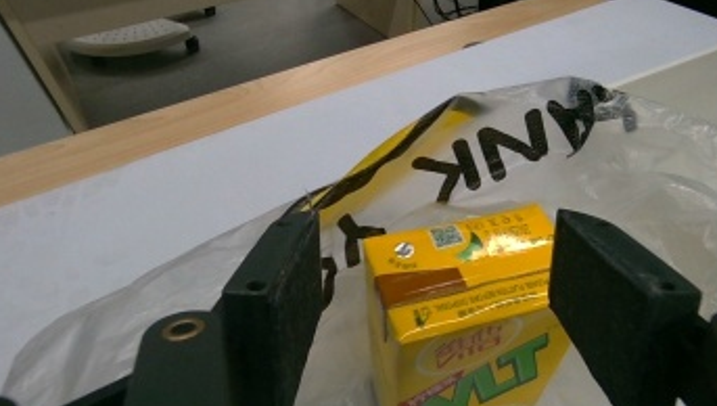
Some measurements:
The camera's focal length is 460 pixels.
distance camera the point at [611, 239]
Use centimetres. Format: JSON

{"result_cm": 8}

distance camera the point at [32, 277]
Use centimetres. Format: JSON

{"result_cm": 28}

distance camera the point at [266, 281]
Use centimetres. Format: JSON

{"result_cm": 7}

distance camera the point at [15, 139]
Use centimetres. Format: JSON

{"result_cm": 123}

distance camera the point at [249, 404]
Use centimetres. Format: JSON

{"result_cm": 7}

